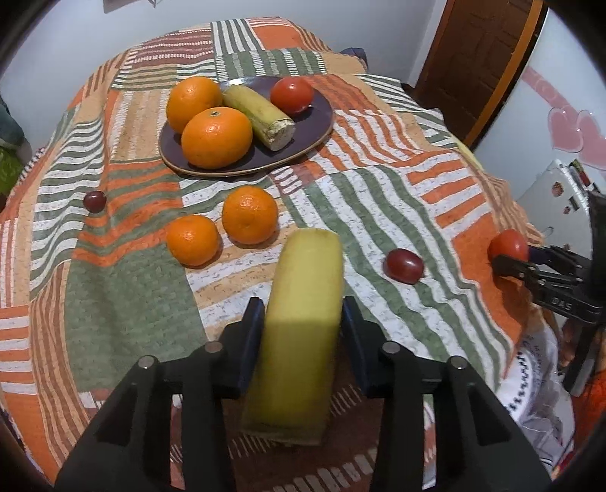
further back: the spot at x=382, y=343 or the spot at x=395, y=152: the spot at x=395, y=152
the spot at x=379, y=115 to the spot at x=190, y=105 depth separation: 7.1 centimetres
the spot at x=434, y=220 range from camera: 17.2 centimetres
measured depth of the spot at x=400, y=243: 15.7 centimetres
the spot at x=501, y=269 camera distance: 16.9 centimetres
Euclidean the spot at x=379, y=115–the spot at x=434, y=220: 15.6 centimetres
